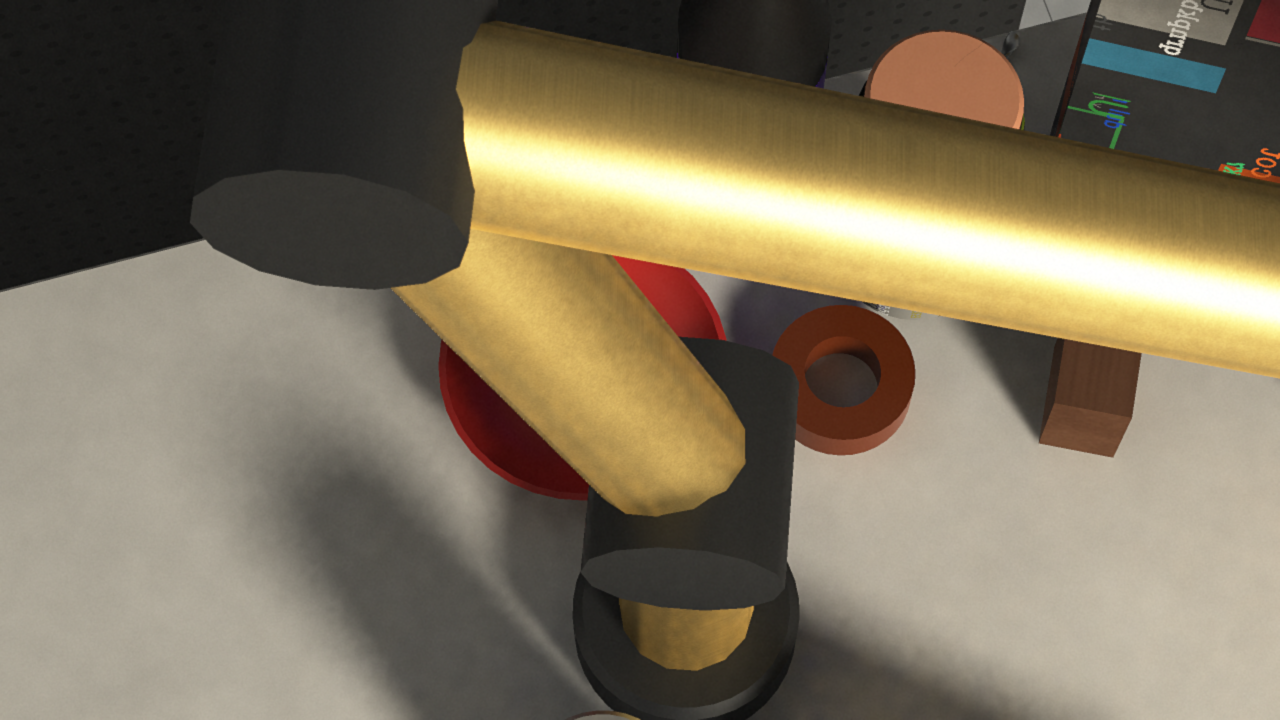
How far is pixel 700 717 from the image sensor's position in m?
1.037

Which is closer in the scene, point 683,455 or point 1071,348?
point 683,455

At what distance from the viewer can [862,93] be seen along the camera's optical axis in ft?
3.384

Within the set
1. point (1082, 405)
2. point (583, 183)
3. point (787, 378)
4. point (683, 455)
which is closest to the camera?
point (583, 183)

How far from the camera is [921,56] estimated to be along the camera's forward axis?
1.016m

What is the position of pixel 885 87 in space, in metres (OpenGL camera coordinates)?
(0.094, 0.104, -1.011)

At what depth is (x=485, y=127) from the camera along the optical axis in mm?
649

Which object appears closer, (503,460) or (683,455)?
(683,455)

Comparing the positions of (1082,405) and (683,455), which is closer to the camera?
(683,455)

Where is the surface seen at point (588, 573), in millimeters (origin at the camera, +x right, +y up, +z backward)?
(-17, -72, -895)

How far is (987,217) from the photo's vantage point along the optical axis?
2.248 feet

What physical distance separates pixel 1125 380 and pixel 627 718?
0.849 feet

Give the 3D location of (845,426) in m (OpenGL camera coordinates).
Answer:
(0.085, -0.028, -1.096)

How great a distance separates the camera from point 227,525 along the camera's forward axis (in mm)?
1101

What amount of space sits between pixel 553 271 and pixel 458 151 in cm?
9.1

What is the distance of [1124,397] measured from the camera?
3.509ft

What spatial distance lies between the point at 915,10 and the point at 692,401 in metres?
0.985

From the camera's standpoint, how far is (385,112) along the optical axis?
2.066ft

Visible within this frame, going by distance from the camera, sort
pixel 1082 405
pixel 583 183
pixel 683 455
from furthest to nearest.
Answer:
pixel 1082 405 > pixel 683 455 > pixel 583 183

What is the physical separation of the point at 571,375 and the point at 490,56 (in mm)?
140

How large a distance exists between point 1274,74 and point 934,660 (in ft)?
0.903

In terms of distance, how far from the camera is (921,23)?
1787mm

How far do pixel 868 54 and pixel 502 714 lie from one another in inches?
33.23
